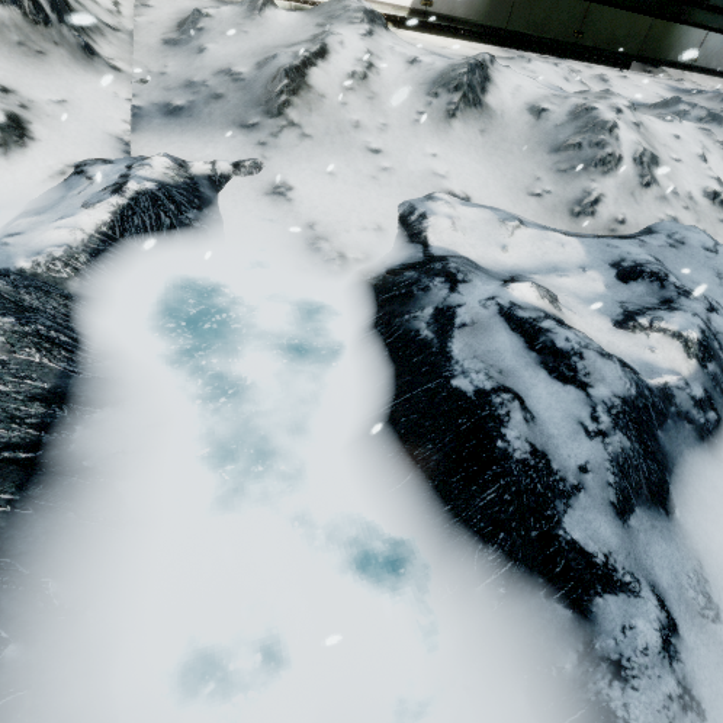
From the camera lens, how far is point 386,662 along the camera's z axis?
6.31 feet

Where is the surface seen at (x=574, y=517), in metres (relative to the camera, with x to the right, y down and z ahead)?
(0.96, 0.70, 2.06)

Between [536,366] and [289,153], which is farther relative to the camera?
[289,153]

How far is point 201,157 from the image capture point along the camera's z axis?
4.50 metres

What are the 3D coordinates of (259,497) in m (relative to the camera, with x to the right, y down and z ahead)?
(-0.52, 0.69, 2.43)

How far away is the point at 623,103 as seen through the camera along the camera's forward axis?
235 inches

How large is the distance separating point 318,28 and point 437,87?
1.81 metres

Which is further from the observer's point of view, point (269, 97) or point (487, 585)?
point (269, 97)

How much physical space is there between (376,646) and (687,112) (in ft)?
30.9

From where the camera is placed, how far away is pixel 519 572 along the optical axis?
1993 millimetres

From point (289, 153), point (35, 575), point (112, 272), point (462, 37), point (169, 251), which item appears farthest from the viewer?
point (462, 37)

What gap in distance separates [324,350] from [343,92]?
3629mm

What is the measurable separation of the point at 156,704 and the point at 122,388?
1462 millimetres

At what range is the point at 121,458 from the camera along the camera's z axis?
227 centimetres

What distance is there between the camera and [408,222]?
4.32 m

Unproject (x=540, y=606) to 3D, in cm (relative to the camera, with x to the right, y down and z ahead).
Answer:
(75, 102, 193)

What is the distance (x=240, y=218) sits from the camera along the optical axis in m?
4.04

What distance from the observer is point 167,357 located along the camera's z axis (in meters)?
2.92

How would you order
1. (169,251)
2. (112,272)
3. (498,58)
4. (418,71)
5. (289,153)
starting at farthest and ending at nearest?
(498,58) → (418,71) → (289,153) → (169,251) → (112,272)

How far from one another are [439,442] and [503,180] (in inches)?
157

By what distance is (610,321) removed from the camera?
3.35 meters

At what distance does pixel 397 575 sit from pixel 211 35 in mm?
6598

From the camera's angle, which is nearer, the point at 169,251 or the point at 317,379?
the point at 317,379
